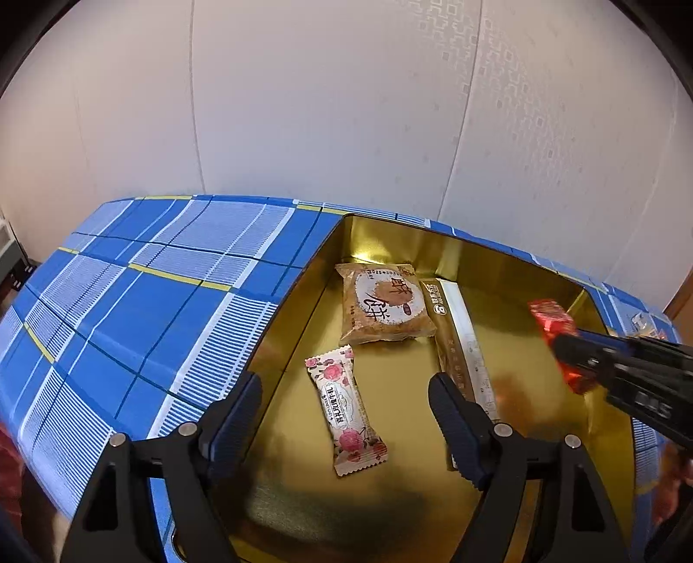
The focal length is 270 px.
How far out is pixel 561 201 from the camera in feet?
0.91

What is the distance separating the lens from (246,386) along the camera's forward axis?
91 millimetres

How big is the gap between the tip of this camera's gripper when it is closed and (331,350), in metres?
0.07

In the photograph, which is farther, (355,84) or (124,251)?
(124,251)

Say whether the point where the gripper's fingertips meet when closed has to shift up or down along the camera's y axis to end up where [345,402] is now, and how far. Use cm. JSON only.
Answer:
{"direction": "down", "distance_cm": 2.5}

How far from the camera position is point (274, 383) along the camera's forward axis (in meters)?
0.17

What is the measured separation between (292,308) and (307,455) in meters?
0.09

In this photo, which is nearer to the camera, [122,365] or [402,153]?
[122,365]

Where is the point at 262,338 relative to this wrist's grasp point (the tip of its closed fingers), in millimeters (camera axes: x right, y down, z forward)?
(-44, -16, 5)

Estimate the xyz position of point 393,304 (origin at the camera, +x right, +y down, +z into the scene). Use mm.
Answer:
(36, 1, 194)

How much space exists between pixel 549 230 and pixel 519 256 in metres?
0.10

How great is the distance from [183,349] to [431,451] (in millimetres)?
196

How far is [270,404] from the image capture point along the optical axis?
0.530 feet

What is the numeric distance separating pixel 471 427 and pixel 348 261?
0.20 metres

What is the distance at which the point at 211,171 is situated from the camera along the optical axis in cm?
35.8

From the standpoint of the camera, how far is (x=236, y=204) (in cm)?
33.3

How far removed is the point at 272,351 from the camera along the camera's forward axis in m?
0.15

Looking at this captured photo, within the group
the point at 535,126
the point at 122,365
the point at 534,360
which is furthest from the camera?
the point at 535,126

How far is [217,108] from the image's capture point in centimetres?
27.8

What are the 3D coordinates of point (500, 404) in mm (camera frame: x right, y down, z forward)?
(119, 78, 168)

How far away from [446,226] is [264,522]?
0.36 m

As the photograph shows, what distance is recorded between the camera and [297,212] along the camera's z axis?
0.32 meters

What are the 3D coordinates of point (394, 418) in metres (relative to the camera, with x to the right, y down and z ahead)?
(0.033, 0.076, 0.162)

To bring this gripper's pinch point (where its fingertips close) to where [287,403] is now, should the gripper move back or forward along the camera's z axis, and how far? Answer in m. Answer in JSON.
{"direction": "forward", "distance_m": 0.033}

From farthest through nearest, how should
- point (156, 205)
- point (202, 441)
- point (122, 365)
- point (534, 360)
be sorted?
point (156, 205)
point (534, 360)
point (122, 365)
point (202, 441)

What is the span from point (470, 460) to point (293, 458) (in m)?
0.11

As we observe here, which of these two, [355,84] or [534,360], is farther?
[355,84]
